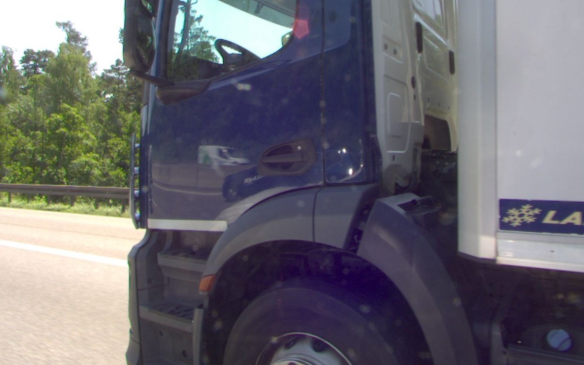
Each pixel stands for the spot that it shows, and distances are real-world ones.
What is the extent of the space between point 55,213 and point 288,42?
45.0 ft

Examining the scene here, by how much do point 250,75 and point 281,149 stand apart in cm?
40

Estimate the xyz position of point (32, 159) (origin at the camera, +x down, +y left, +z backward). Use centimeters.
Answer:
(-187, 2138, -3754)

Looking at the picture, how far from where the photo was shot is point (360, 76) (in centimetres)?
182

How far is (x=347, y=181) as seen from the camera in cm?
190

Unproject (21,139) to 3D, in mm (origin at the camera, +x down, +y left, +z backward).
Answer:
(-3778, 24464, -41143)

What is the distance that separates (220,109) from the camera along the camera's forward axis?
2.22 metres

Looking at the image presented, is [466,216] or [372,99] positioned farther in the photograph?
[466,216]

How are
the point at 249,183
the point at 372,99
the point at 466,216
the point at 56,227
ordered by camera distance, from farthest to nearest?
the point at 56,227 > the point at 466,216 > the point at 249,183 > the point at 372,99

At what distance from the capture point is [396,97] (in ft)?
5.82

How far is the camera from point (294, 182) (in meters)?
2.00

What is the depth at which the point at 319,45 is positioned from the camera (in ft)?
6.28

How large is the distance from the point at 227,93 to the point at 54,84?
170 ft

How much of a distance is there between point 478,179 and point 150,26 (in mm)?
1740

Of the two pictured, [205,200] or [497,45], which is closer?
[497,45]

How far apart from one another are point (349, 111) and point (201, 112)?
2.70 ft

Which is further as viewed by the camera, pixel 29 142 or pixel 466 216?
pixel 29 142

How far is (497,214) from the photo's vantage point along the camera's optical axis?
2243mm

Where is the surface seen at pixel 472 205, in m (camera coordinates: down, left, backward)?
(0.11, -0.90, -2.30)

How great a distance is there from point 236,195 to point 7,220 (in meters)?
12.2

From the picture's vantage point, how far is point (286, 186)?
2.02 m

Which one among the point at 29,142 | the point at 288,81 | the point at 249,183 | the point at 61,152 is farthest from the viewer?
the point at 29,142

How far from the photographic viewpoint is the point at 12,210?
48.2 ft
